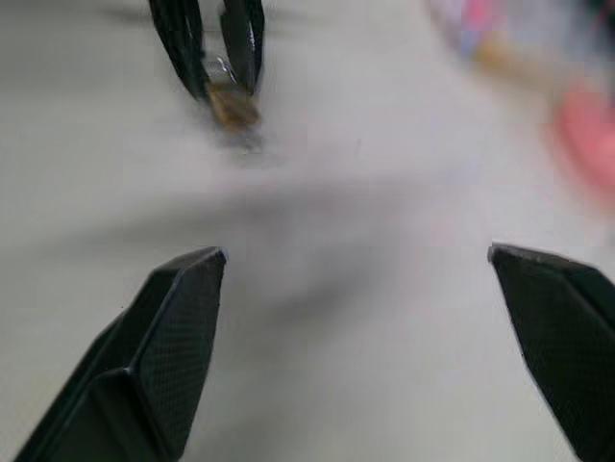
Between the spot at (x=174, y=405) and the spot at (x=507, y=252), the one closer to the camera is the spot at (x=174, y=405).
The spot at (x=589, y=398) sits 0.066 metres from the camera.
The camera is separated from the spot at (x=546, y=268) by 0.079 metres.
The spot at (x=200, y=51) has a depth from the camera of 0.191 metres.
